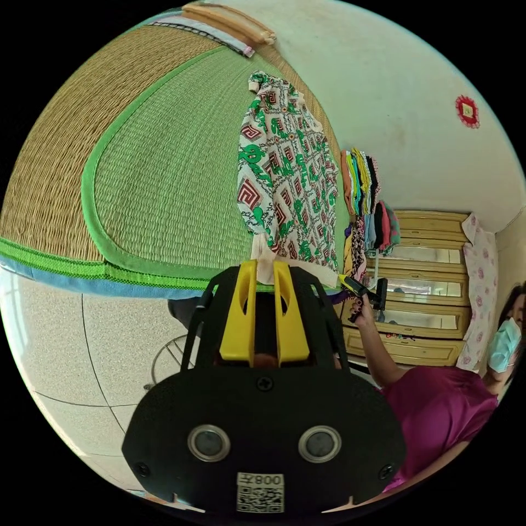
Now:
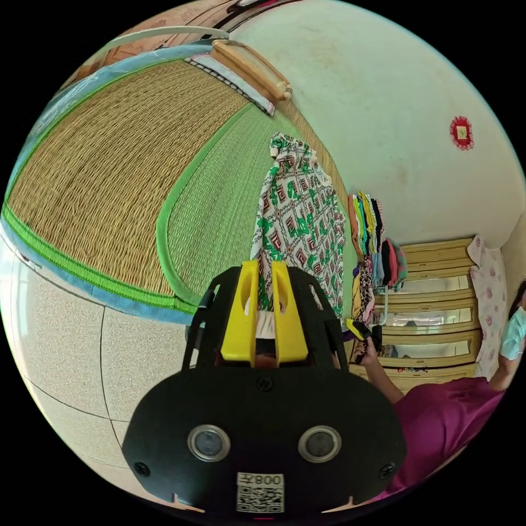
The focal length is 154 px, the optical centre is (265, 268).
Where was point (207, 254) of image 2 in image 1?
[149, 199]
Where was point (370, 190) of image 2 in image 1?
[365, 146]
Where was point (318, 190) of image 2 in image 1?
[307, 133]
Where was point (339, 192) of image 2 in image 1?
[331, 143]
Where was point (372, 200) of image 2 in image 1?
[368, 157]
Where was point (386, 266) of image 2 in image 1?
[378, 229]
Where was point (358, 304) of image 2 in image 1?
[349, 266]
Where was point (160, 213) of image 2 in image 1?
[88, 160]
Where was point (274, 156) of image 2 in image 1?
[253, 90]
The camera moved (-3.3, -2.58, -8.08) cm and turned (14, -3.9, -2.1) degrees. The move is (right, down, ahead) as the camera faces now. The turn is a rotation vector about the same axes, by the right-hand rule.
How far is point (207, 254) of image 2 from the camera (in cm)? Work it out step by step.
In image 1: (149, 199)
Lens distortion: too large to triangulate
Estimated depth ~ 25.2 cm
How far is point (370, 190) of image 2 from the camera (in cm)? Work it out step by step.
In image 1: (365, 146)
Lens distortion: too large to triangulate
Estimated depth ~ 116.4 cm
